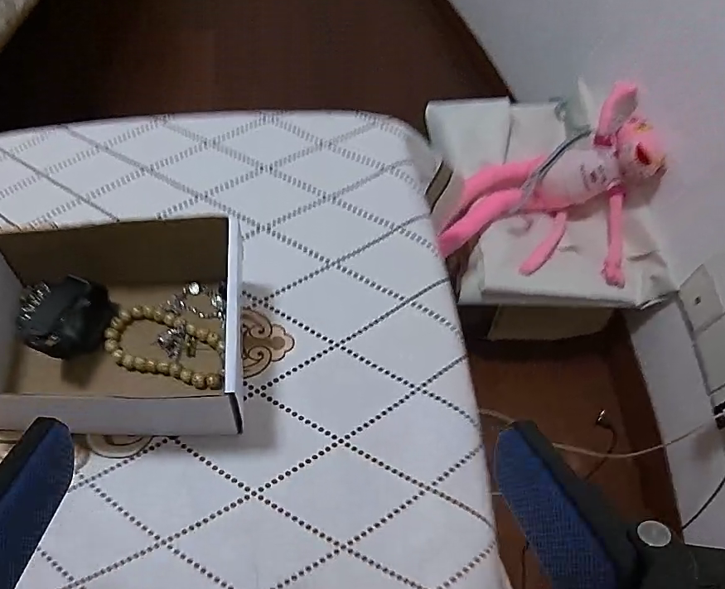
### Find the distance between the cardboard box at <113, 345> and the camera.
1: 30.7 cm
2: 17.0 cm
1

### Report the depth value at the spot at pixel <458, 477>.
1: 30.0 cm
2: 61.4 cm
1

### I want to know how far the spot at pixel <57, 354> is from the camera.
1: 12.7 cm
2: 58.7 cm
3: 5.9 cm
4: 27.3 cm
4

